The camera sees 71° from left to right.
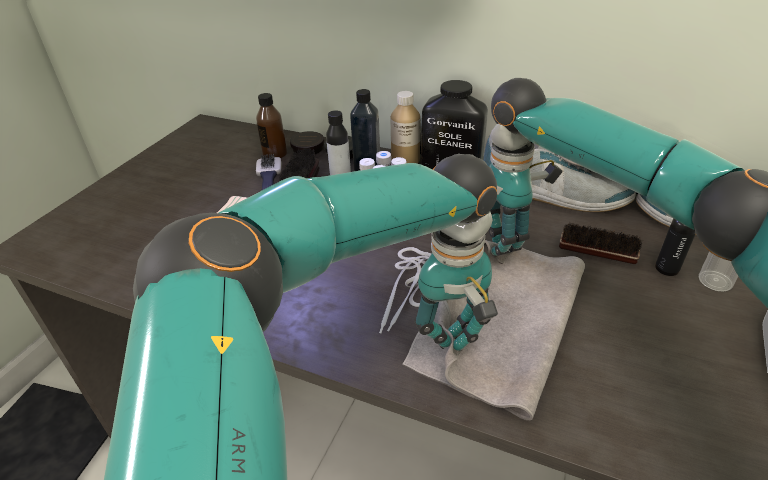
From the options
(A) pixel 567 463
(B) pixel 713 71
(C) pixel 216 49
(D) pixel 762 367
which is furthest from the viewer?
(C) pixel 216 49

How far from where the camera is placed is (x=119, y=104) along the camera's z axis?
148.9 centimetres

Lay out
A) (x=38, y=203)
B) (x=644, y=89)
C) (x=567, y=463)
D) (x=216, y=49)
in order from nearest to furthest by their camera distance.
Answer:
(x=567, y=463) → (x=644, y=89) → (x=216, y=49) → (x=38, y=203)

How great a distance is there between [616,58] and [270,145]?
0.70 metres

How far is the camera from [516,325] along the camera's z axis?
2.549ft

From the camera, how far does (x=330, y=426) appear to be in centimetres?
150.2

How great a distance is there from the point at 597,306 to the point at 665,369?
13.0 centimetres

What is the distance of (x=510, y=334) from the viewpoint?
0.76 m

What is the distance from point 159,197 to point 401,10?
0.60 metres

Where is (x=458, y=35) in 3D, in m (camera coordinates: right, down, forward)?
(0.140, -0.384, 1.004)

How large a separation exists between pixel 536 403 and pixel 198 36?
1.09 m

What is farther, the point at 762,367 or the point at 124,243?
the point at 124,243

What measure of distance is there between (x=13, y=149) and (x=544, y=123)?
4.752 ft

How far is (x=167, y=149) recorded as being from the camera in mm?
1232

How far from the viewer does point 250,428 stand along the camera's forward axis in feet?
0.85

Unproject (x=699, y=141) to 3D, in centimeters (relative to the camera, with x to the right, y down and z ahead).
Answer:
(55.8, -17.4, 94.6)

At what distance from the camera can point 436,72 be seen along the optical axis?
3.492ft

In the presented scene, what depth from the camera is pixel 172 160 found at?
1191mm

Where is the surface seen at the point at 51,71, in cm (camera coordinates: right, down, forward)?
(-93.6, -47.5, 150.5)

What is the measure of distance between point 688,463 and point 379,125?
85.1cm

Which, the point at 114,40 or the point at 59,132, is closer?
the point at 114,40

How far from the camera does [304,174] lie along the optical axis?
3.451 ft

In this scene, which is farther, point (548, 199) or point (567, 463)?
point (548, 199)
